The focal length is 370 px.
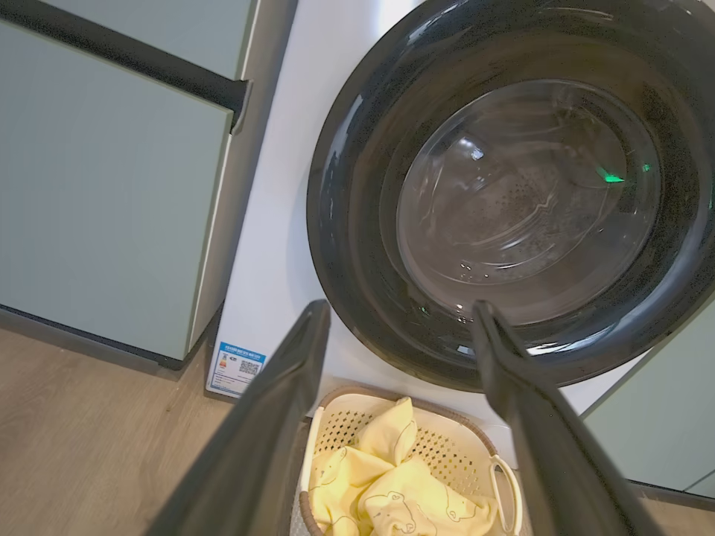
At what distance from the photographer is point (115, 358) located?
2.142ft

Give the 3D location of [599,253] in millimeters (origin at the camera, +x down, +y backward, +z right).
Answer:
(-17, -418, 298)

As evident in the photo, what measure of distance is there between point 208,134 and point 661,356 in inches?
25.98

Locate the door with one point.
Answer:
[538,187]

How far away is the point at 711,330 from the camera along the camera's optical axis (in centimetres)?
44.9

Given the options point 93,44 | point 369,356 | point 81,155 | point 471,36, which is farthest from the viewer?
point 369,356

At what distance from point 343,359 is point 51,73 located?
461mm

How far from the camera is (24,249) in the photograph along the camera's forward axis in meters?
0.491

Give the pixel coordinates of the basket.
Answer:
(330,424)

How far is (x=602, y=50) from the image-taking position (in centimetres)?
29.1

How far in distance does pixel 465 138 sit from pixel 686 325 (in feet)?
1.352

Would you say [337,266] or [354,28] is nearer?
[354,28]

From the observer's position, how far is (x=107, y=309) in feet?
1.754

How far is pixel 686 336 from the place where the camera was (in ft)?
1.502

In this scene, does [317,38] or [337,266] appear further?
[337,266]

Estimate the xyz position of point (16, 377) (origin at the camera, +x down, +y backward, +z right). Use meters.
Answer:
(0.163, -0.580, -0.505)

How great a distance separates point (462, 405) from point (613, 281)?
303mm

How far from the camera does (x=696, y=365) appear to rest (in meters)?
0.488

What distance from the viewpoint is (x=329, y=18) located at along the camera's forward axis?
319mm
